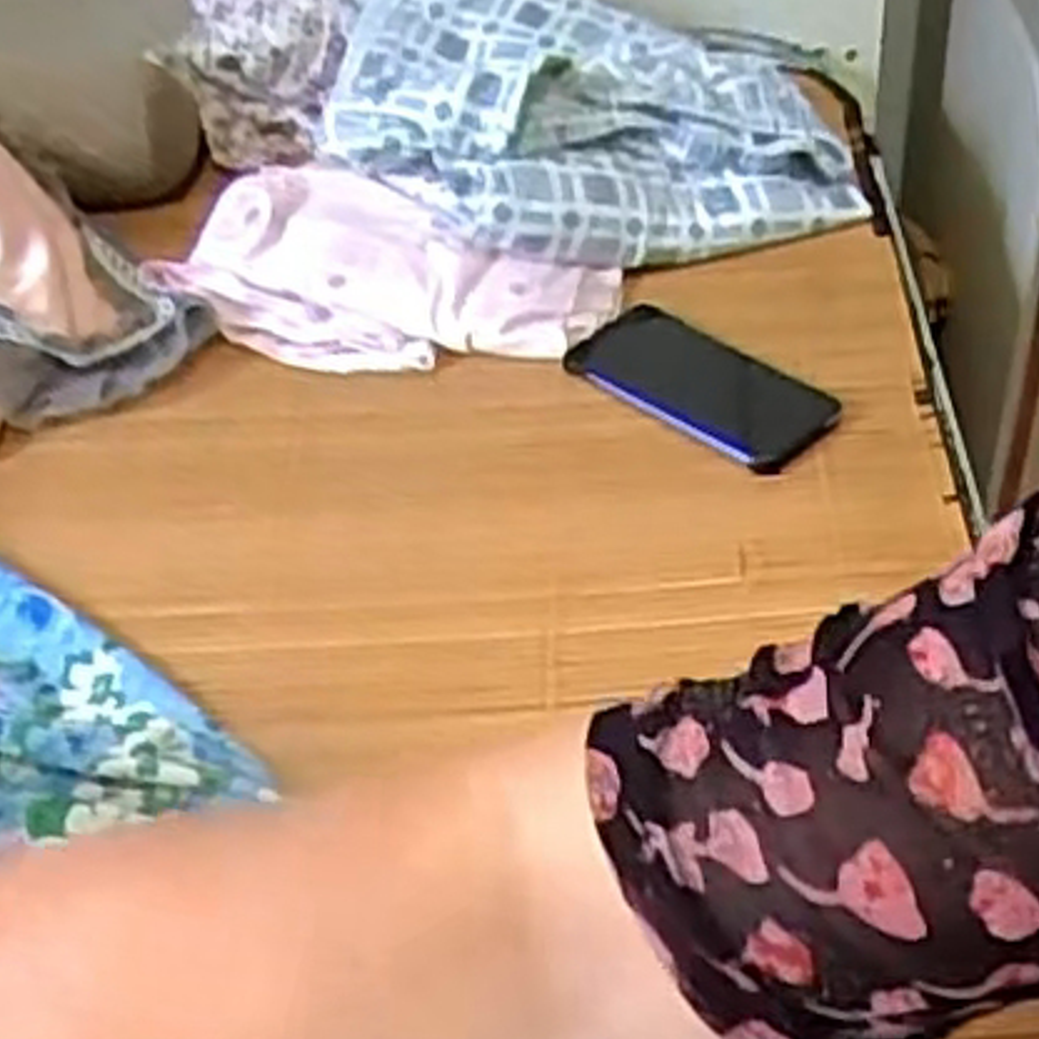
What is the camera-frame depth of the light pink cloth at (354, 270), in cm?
96.2
